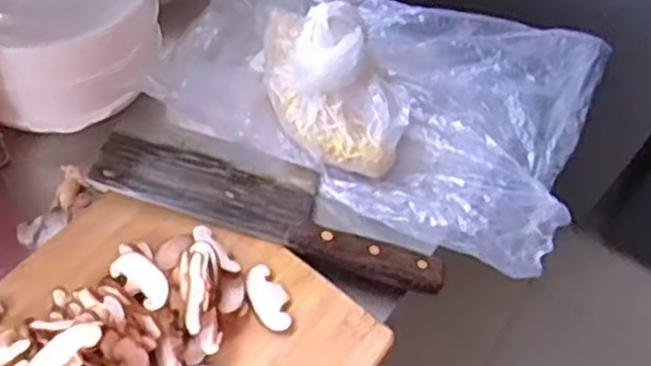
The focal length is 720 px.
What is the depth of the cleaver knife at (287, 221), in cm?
61.4
